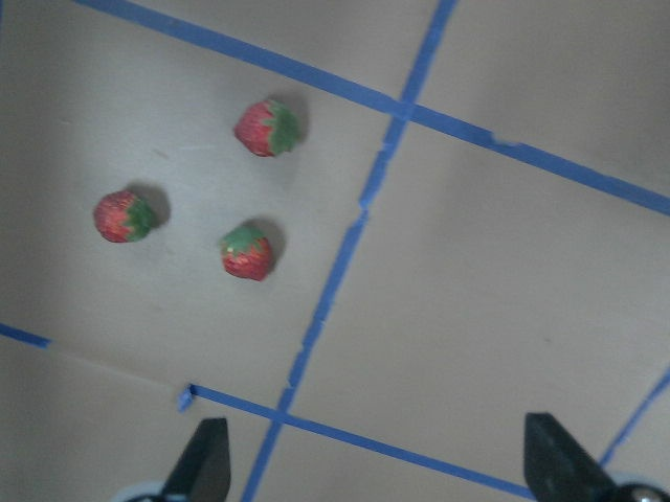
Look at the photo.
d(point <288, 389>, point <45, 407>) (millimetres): 190
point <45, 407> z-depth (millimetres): 371
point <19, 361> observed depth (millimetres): 357
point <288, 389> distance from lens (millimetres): 352
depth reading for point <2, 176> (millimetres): 306
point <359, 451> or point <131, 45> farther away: point <359, 451>
